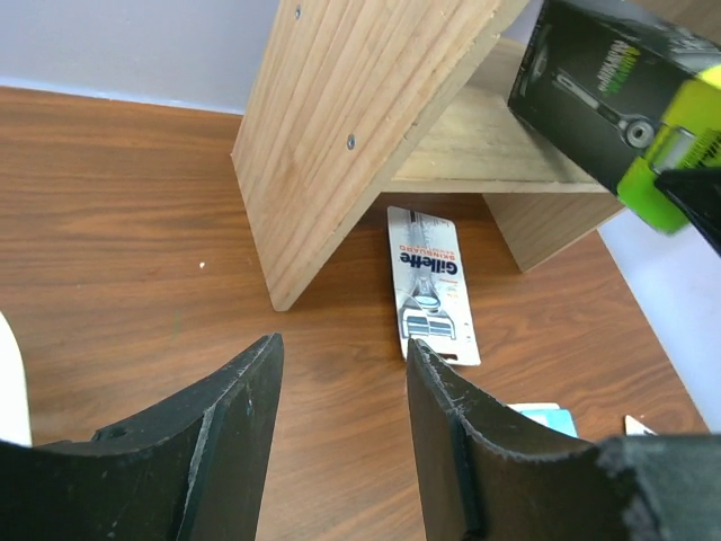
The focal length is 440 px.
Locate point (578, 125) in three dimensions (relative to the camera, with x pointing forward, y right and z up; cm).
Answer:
(33.9, 16.4, 11.5)

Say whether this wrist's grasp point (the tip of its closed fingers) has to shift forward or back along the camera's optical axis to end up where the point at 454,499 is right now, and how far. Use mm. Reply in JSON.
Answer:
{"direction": "back", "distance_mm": 75}

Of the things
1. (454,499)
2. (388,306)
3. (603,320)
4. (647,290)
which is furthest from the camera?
(647,290)

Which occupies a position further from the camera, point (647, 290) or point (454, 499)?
point (647, 290)

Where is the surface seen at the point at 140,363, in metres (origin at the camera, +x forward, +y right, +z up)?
(0.361, -0.189, -0.074)

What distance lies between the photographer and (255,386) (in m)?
0.108

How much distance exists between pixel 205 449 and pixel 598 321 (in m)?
0.719

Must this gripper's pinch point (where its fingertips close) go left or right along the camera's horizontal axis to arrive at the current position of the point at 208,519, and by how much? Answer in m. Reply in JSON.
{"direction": "left", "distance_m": 0.020}

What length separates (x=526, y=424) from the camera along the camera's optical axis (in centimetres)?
7.8

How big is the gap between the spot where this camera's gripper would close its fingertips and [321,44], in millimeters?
249

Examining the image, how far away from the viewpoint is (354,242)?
527 mm

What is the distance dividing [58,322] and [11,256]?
0.069 meters

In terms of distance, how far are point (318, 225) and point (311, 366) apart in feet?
0.512

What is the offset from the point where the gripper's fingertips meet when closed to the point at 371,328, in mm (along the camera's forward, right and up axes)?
(333, 12, -35)

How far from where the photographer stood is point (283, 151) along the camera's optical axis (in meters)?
0.382

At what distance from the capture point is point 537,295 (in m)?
0.640

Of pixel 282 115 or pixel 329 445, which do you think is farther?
pixel 329 445

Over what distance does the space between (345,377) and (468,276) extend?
0.786ft

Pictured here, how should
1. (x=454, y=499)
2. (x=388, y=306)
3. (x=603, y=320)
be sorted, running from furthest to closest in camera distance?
(x=603, y=320) → (x=388, y=306) → (x=454, y=499)

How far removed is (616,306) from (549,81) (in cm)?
50.1

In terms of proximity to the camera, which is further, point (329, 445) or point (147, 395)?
point (329, 445)

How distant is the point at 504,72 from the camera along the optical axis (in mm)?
433

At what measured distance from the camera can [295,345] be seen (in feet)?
1.417

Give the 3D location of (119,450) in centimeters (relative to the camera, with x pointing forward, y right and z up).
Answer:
(5.7, -3.2, -2.3)

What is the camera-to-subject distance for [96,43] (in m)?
0.414

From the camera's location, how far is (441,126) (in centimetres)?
33.3

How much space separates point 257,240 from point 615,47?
34.8cm
